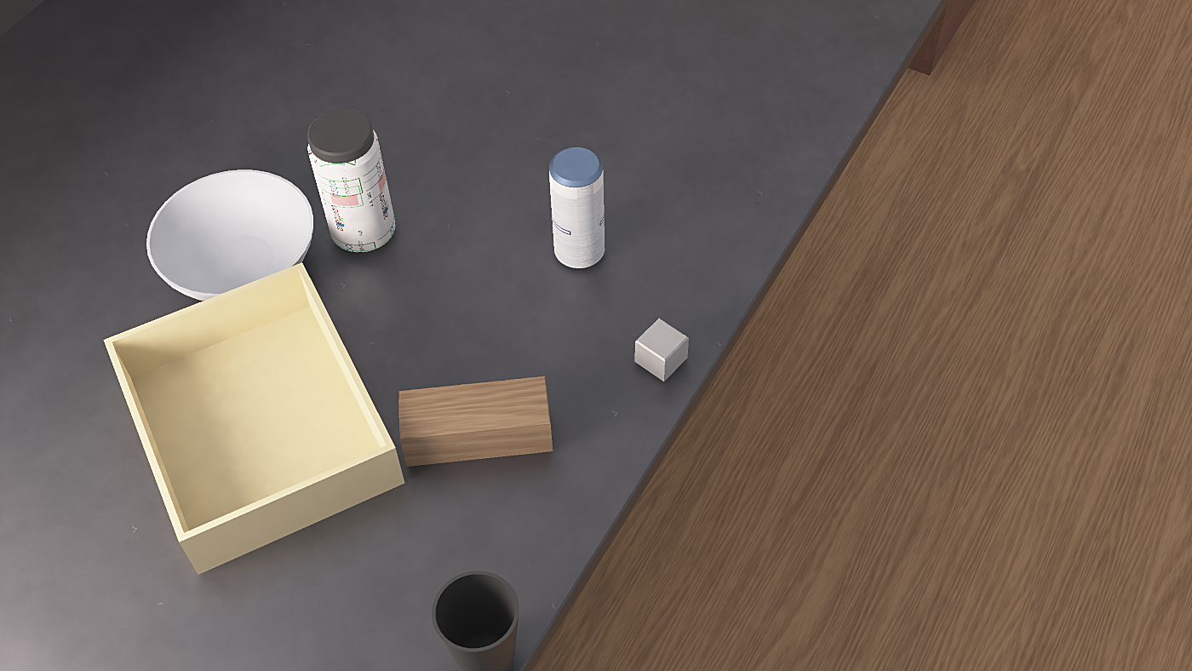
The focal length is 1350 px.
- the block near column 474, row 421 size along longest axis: 14 centimeters
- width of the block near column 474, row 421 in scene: 7 centimeters
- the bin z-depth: 130 centimeters
